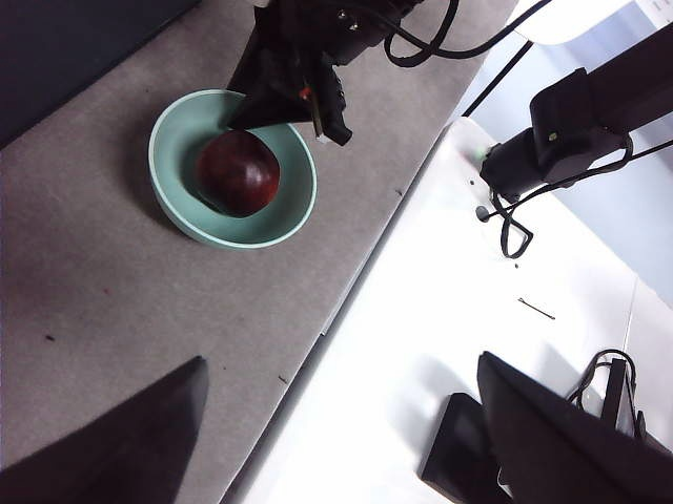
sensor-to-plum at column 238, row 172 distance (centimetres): 33.4
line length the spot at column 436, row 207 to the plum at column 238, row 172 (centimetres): 23.7
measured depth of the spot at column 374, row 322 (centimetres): 42.2
